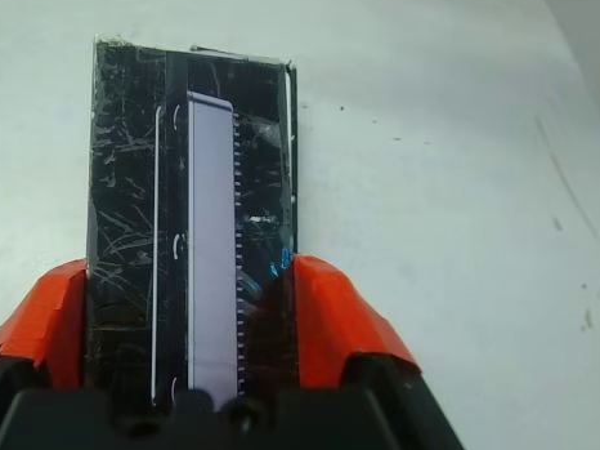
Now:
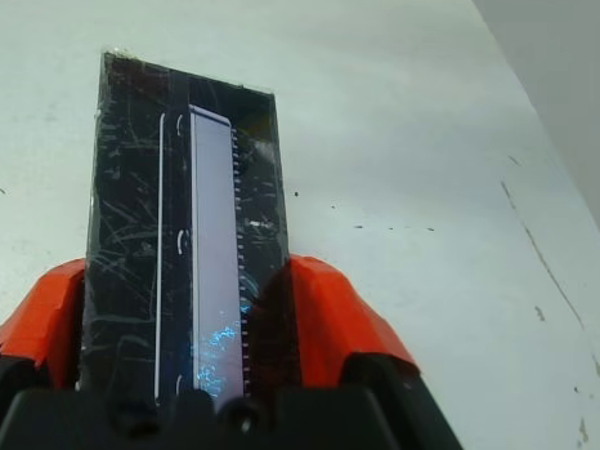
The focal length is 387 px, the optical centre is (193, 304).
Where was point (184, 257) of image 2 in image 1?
moved
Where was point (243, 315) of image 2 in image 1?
moved
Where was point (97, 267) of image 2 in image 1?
moved
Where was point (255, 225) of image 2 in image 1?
moved
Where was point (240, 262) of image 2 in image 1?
moved
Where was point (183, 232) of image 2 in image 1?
moved
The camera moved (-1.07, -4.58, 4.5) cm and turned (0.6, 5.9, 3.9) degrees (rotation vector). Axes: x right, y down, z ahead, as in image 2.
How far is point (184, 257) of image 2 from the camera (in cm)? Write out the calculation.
Same point in image 1: it moved, so can't triangulate
Estimated depth ≈ 11.4 cm
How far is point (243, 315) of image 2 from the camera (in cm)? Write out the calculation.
Same point in image 1: it moved, so can't triangulate
Estimated depth ≈ 11.2 cm
